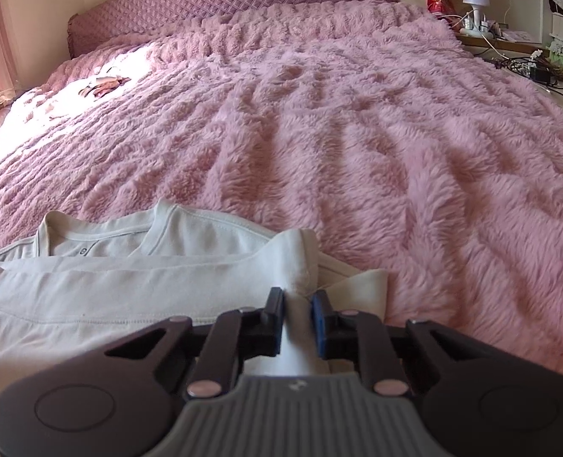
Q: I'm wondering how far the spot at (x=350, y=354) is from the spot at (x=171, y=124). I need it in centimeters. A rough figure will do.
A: Approx. 54 centimeters.
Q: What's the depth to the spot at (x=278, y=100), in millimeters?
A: Approx. 507 millimeters.
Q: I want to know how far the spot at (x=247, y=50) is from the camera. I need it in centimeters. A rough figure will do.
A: Approx. 111 centimeters.
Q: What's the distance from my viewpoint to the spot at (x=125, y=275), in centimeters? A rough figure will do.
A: Approx. 22 centimeters.
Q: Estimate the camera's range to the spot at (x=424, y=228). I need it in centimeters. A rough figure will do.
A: Approx. 21 centimeters.
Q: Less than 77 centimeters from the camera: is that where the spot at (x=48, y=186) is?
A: Yes.
